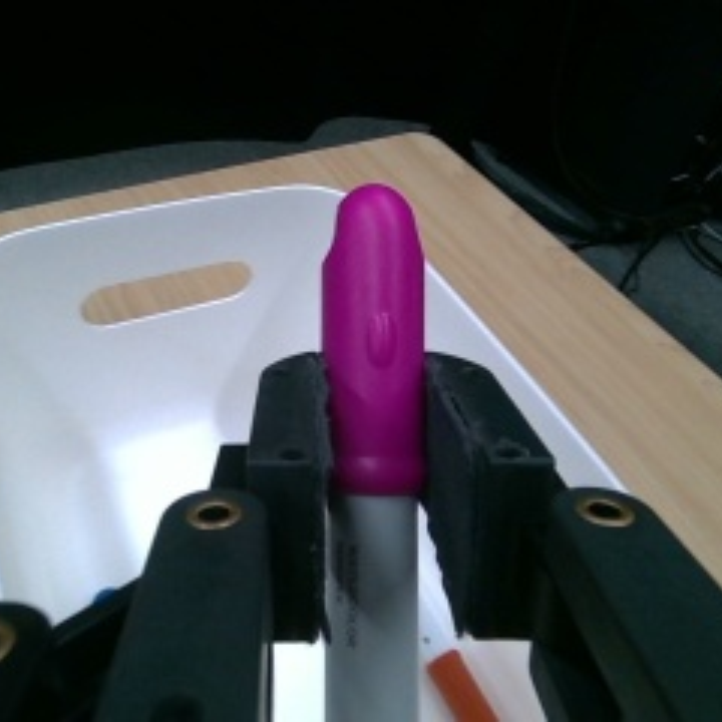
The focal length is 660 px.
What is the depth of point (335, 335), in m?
0.105
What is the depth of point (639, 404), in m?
0.439
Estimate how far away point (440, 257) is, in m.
0.518
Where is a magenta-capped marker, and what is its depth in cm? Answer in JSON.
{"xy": [374, 263], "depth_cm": 10.6}
